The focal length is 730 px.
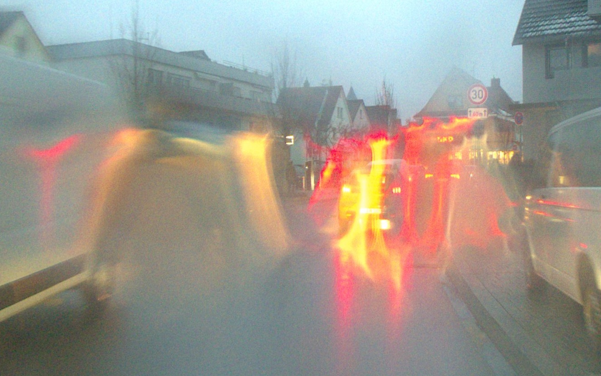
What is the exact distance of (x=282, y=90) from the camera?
34249mm

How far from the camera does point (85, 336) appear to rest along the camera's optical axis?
22.6ft

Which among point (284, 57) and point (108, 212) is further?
point (284, 57)

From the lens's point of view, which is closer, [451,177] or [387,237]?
[387,237]

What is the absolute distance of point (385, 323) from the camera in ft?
23.8

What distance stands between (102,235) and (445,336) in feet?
12.6

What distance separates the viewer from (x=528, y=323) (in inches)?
276

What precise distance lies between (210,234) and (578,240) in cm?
1803

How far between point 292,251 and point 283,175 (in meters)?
28.0

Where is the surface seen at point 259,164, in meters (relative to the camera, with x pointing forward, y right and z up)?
(39.41, -2.22, 1.21)

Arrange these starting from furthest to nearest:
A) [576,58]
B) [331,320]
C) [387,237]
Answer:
[576,58] > [387,237] > [331,320]

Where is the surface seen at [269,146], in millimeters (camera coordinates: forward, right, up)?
(39937, -1698, 2175)

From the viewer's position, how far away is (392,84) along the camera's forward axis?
46711mm

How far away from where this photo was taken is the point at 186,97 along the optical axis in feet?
189

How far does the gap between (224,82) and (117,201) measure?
58.0 m

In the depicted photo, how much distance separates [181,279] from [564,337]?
5.10 metres

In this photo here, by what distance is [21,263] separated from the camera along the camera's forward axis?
599cm

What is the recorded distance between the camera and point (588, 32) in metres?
30.6

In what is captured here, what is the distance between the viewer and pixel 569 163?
23.5ft

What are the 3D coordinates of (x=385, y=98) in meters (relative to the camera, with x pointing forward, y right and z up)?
(47.00, 5.53, 5.55)

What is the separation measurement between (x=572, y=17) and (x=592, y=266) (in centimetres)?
2847

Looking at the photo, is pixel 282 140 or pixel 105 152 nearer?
pixel 105 152

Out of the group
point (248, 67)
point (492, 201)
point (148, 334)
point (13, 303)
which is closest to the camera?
point (13, 303)
